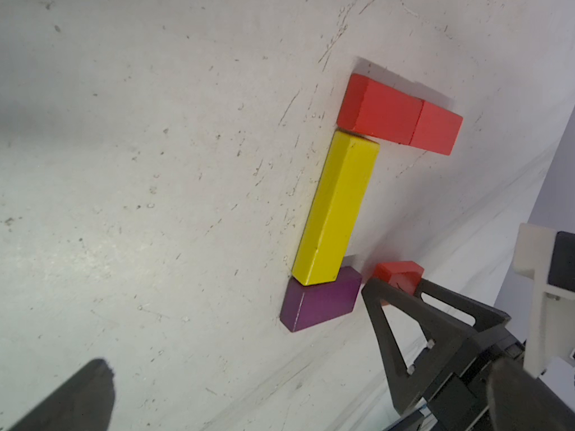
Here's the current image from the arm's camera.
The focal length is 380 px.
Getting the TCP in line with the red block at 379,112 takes 4.3 cm to the right and 1.6 cm up.
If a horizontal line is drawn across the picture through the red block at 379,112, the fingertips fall below it.
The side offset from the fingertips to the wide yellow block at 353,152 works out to 2.8 cm to the right.
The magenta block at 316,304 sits 24.2 cm from the camera.
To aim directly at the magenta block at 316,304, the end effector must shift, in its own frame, down.
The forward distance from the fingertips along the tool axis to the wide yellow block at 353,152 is 13.6 cm.
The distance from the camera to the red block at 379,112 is 21.9 cm.
